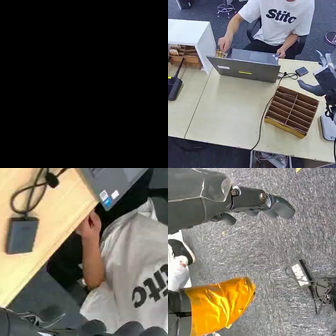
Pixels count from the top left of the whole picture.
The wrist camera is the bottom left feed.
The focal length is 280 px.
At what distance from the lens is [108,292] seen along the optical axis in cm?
88.5

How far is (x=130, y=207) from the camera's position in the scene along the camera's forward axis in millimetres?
1004

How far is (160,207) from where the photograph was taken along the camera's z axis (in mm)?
1075

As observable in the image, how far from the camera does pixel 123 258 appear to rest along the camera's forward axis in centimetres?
87.2

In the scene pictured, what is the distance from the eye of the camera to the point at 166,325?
71.5 centimetres

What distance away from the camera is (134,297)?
31.54 inches

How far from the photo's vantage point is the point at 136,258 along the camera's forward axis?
84.1cm
